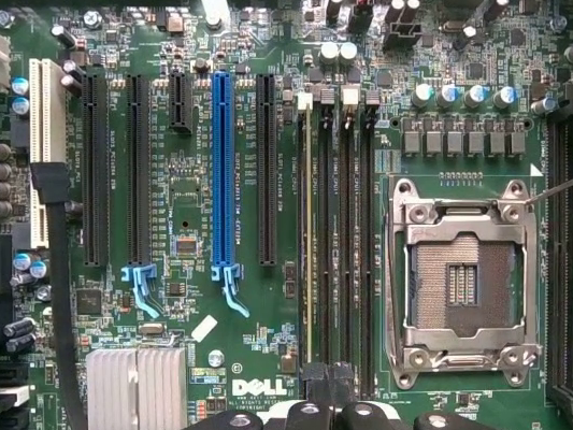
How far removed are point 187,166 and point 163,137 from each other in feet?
0.061

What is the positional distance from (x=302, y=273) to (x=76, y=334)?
0.115 meters

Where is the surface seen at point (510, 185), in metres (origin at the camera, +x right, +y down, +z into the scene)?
(0.112, -0.015, 0.207)

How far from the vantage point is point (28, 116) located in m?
0.209

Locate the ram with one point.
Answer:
(306, 240)

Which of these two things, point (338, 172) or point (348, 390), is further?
point (338, 172)

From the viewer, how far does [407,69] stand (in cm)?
21.1

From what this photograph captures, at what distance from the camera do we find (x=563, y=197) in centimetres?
20.5

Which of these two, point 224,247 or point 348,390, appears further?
point 224,247

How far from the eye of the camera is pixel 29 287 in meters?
0.209

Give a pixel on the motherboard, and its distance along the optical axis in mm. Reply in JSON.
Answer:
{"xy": [190, 188], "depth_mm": 210}

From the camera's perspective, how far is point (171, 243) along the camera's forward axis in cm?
20.9

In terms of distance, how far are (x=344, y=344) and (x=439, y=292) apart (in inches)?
2.09

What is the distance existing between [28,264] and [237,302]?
0.327 feet

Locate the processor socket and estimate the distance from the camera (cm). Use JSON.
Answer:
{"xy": [462, 283], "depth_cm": 20.5}

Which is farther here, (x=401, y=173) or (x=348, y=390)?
(x=401, y=173)

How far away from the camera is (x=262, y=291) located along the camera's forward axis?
0.207 meters

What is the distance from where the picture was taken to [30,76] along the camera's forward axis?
0.197 m

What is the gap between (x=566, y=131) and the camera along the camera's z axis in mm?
208

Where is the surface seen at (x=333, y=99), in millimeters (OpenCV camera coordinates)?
(21, -52, 191)
